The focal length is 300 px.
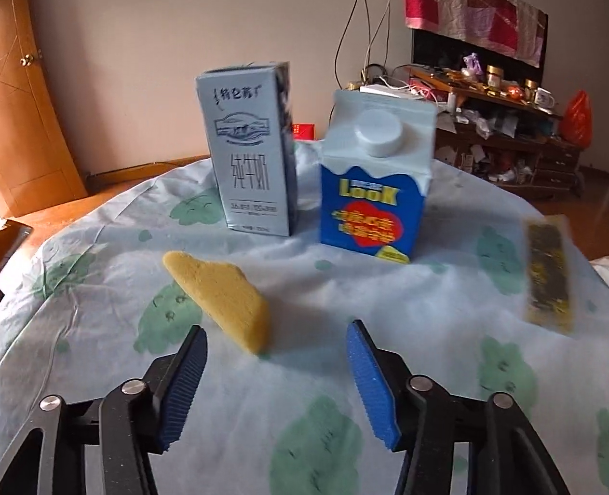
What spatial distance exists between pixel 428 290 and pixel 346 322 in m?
0.063

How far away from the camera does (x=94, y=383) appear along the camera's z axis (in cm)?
13.6

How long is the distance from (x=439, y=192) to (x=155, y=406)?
28.9 centimetres

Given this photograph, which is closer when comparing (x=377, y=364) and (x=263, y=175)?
(x=377, y=364)

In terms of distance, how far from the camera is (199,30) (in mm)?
1086

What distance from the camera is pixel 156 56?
112.9 centimetres

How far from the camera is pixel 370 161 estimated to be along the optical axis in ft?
0.573

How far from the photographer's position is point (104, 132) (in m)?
1.333

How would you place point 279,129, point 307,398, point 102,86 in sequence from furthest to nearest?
point 102,86, point 279,129, point 307,398

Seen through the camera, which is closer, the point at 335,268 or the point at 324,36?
the point at 335,268

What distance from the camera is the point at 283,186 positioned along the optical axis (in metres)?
0.207

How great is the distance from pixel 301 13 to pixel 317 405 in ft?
4.997

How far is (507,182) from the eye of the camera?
4.229 feet

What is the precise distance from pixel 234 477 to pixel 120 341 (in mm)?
114

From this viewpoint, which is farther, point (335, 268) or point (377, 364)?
point (335, 268)

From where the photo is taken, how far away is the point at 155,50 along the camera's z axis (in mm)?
1106

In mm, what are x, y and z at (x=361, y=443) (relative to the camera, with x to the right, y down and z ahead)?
(31, 96, 122)

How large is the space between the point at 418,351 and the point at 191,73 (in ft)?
5.105

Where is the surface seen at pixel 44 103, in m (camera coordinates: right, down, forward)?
(-1.374, -0.806, 0.994)

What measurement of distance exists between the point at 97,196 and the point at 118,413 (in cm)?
186.1

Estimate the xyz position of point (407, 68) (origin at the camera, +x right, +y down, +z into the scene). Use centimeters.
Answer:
(55.4, -91.5, 126.8)

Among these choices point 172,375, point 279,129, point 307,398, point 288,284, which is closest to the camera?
point 172,375

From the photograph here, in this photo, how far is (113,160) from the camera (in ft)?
4.809
